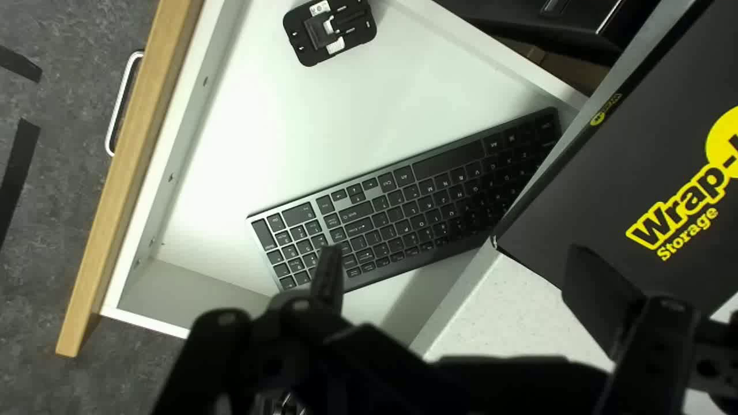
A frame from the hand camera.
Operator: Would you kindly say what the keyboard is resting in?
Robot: The keyboard is resting in an open white drawer.
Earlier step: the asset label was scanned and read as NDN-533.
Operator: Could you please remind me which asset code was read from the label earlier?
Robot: NDN-533
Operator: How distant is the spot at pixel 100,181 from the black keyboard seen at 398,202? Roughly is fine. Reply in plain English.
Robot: It comes to 103 cm.
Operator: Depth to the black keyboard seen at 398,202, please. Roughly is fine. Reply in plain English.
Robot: 49 cm from the camera.
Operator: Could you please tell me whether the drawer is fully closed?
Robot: No, the drawer is open.
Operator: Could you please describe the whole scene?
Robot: An open white drawer with a wooden front holds a dark keyboard and a small black item with white parts. A black box with yellow lettering sits beside the drawer, and a grey floor is visible on the other side. Dark, blurry gripper parts show along the bottom edge.
